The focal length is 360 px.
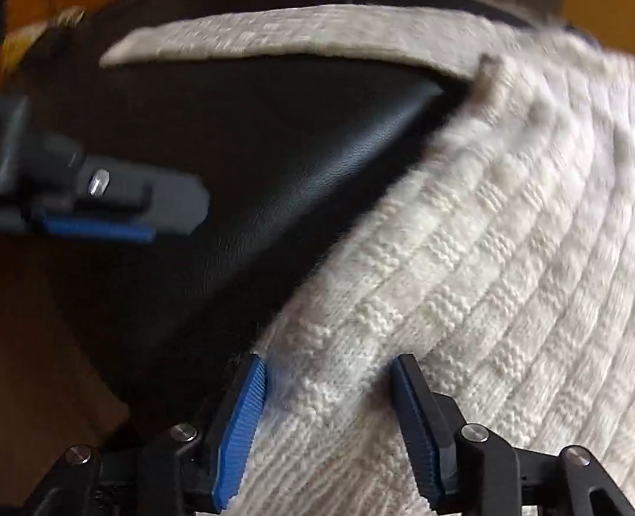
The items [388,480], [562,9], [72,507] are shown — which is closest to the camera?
[72,507]

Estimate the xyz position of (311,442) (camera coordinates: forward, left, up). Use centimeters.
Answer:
(10.8, 0.2, -6.0)

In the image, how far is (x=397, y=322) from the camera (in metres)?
0.121

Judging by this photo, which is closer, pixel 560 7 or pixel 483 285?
pixel 483 285

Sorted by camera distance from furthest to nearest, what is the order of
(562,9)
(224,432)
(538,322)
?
(562,9) → (538,322) → (224,432)

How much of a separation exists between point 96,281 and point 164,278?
0.042 meters

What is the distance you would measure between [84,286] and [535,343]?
0.208 metres

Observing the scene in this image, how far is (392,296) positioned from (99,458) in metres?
0.104

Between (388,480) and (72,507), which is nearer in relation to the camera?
(72,507)

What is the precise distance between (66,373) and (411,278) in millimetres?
178

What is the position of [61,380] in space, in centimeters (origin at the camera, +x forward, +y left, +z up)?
(15.1, 13.8, -6.4)

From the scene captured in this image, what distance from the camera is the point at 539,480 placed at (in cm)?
5.9

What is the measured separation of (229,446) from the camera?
0.247ft

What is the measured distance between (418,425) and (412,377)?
19 mm

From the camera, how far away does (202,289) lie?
14.7 cm

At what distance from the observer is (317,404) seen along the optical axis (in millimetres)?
111

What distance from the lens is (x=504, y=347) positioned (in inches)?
4.68

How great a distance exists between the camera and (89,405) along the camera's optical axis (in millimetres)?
144

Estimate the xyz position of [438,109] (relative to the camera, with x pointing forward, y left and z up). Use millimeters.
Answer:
(201, -73, 91)

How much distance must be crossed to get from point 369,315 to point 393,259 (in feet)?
0.078

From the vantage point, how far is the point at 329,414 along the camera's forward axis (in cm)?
11.0

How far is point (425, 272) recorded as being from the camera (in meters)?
0.129

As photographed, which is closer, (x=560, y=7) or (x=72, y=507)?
(x=72, y=507)
